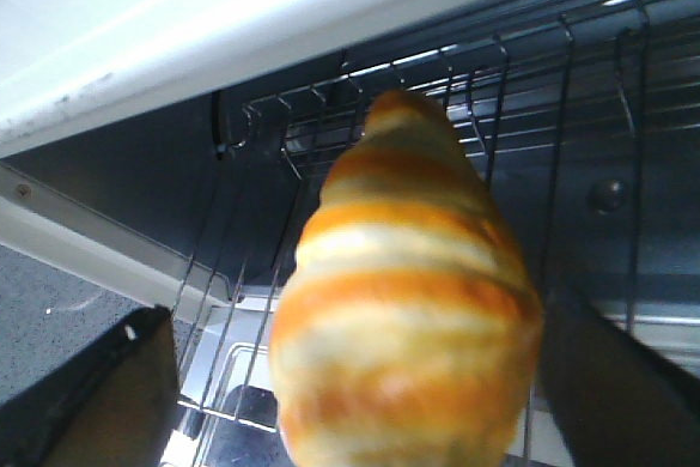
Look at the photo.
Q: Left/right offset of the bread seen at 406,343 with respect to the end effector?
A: 0.010 m right, more or less.
